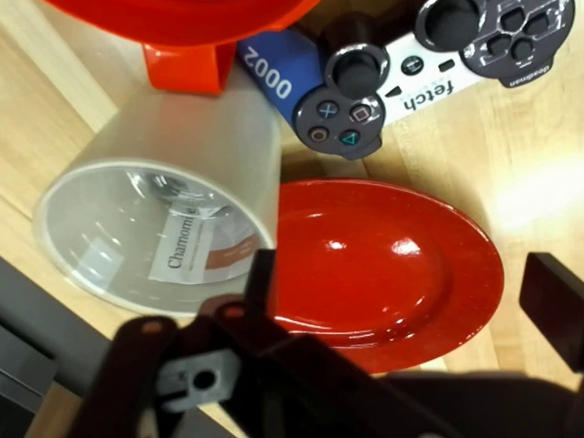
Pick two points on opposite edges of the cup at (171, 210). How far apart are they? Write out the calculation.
Actual size ≈ 12.7 cm
Opposite edges: (95, 294), (269, 105)
Size in the image = √((269 − 95)² + (294 − 105)²) = 257 px
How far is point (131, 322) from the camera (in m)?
0.105
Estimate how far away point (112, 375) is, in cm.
8.9
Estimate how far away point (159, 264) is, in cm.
24.0
